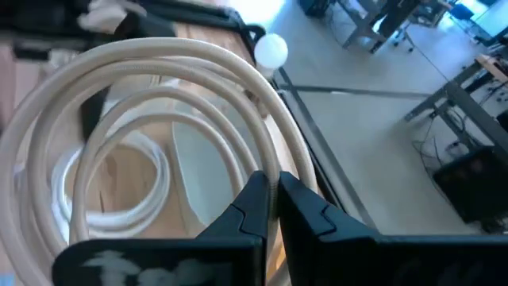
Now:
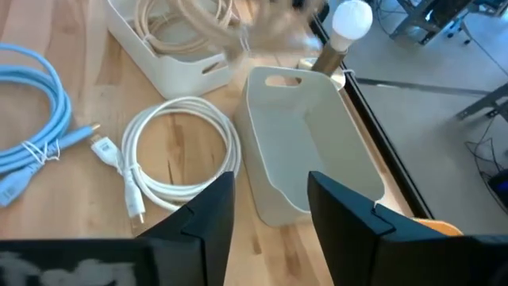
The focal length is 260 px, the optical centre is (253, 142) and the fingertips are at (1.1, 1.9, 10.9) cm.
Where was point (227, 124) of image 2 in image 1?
[157, 151]
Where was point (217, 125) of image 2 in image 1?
[147, 154]
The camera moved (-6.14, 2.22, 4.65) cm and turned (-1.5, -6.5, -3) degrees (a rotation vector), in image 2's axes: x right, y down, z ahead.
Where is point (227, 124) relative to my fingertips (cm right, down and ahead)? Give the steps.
In image 1: (157, 151)
Lens distortion: small
Without the rotation = (157, 151) rotated by (1.5, 6.5, 3) degrees = (189, 140)
Parallax in x = 189 - 227 = -38 px
Pixels from centre = 189 - 253 = -64 px
Depth = (focal length × move right - pixels from centre × move ahead) / parallax = (260 × (-6.14) - (-64) × 4.65) / (-38) = (-1596.4 - (-297.6)) / (-38) = -1298.8 / (-38) = 34.2 cm
Right of the camera = (x - centre x) × depth / focal length = (227 - 253) × 34.2 / 260 = -3.4 cm
Down from the camera = (y - centre y) × depth / focal length = (124 - 142) × 34.2 / 260 = -2.4 cm
From the fingertips = (right, down, depth) - fingertips = (-3.4, -2.4, 34.2) - (1.1, 1.9, 10.9) = (-4.5, -4.3, 23.3) cm
Is that point where the fingertips would close? no
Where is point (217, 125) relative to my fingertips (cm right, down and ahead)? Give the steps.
In image 1: (147, 154)
Lens distortion: small
Without the rotation = (147, 154) rotated by (1.5, 6.5, 3) degrees = (180, 142)
Parallax in x = 180 - 217 = -37 px
Pixels from centre = 180 - 253 = -73 px
Depth = (focal length × move right - pixels from centre × move ahead) / parallax = (260 × (-6.14) - (-73) × 4.65) / (-37) = (-1596.4 - (-339.45)) / (-37) = -1256.95 / (-37) = 34.0 cm
Right of the camera = (x - centre x) × depth / focal length = (217 - 253) × 34.0 / 260 = -4.7 cm
Down from the camera = (y - centre y) × depth / focal length = (125 - 142) × 34.0 / 260 = -2.2 cm
From the fingertips = (right, down, depth) - fingertips = (-4.7, -2.2, 34.0) - (1.1, 1.9, 10.9) = (-5.8, -4.1, 23.1) cm
Is that point where the fingertips would close? no
